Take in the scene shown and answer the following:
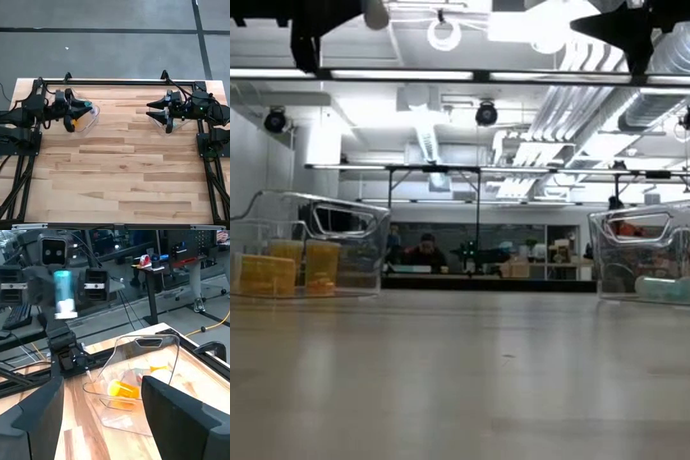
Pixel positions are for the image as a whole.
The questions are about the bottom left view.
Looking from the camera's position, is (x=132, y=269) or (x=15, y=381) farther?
(x=132, y=269)

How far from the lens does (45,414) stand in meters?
0.070

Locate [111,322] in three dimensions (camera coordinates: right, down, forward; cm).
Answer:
(-5.7, -33.5, 325.2)

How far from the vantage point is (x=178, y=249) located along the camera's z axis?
2.130 m

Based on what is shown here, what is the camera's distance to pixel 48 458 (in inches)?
2.95

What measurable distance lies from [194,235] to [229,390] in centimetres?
205.6

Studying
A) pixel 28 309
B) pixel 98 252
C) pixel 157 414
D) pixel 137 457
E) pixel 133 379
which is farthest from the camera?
pixel 98 252

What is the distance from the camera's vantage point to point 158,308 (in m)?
3.382

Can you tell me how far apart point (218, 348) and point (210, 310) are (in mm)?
2599

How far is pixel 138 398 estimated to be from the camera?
52.6 cm

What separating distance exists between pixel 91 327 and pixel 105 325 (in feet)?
0.718

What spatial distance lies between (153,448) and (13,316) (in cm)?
103.7

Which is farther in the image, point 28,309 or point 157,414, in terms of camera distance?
point 28,309

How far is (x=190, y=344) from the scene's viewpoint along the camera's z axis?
0.698m

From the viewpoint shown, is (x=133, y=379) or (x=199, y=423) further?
(x=133, y=379)

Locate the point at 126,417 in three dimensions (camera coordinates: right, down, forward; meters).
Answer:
(0.025, 0.164, 0.498)

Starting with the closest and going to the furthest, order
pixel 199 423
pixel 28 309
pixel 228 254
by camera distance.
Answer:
pixel 199 423 < pixel 28 309 < pixel 228 254

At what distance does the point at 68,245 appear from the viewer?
14.49 inches

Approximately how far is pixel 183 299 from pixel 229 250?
114.6 centimetres

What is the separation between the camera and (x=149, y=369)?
23.06 inches

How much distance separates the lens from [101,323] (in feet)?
10.864

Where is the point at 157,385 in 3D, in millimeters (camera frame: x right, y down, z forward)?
(17, 17, 95)

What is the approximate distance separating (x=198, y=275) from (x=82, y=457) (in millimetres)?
3077
